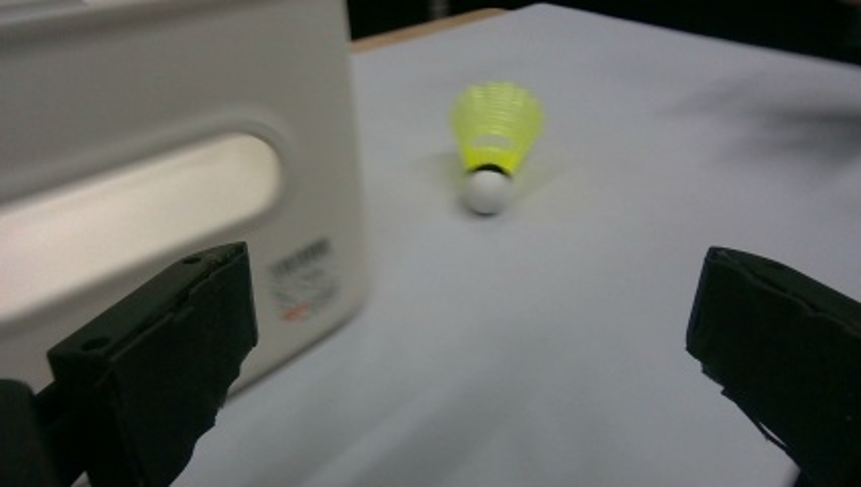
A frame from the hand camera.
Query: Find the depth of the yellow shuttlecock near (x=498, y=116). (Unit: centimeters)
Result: About 28.1cm
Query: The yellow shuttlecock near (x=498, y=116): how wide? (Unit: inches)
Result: About 2.0in
